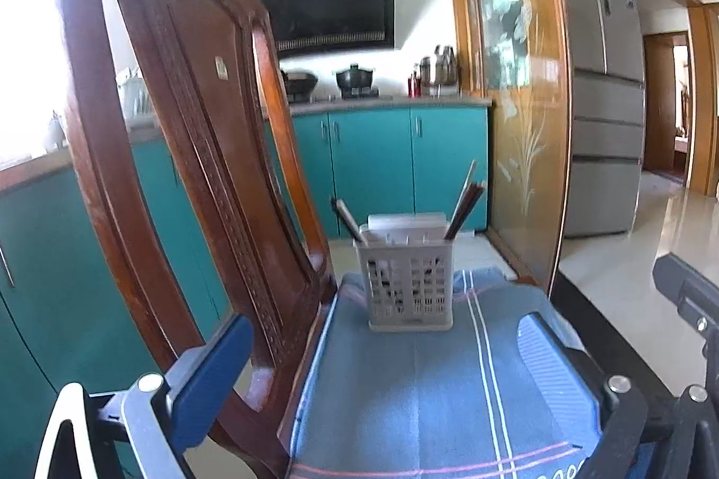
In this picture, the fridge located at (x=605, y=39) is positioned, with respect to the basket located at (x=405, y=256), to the right.
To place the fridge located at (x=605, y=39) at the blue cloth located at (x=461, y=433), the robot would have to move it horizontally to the left in the image.
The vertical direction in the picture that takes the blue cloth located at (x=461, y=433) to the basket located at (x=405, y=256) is up.
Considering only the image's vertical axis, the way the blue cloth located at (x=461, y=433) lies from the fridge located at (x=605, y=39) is down.
